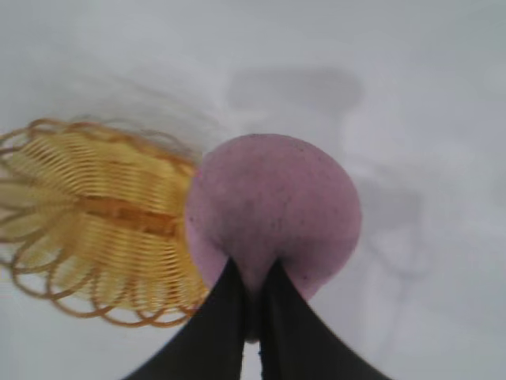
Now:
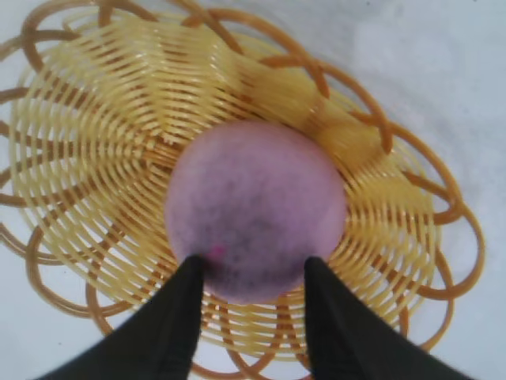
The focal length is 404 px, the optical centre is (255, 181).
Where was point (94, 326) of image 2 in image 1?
[75, 338]
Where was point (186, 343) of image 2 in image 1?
on the gripper
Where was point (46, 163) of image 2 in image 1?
[19, 219]
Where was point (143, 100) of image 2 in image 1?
[67, 174]
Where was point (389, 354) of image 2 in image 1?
on the gripper
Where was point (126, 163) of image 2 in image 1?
[65, 213]
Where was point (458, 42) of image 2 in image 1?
[235, 107]
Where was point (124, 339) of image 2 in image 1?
on the gripper
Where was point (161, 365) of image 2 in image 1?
on the gripper
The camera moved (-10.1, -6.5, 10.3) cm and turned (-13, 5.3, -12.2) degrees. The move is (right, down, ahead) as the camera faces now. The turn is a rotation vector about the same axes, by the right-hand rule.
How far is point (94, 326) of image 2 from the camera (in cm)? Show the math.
Match in image 1: (75, 338)
Lens distortion: small
Without the rotation = (75, 338) rotated by (13, -5.3, 12.2) degrees = (19, 201)
Parallax in y = 201 - 326 = -125 px
Pixels from centre = 201 - 181 = 20 px
Depth = (focal length * move down - pixels from centre * move ahead) / parallax = (404 * (-6.5) - 20 * 10.3) / (-125) = (-2626 - 206) / (-125) = -2832 / (-125) = 22.7 cm
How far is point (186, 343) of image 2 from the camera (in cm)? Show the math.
Match in image 1: it moves with the camera, so can't triangulate
Depth ~ 9.8 cm
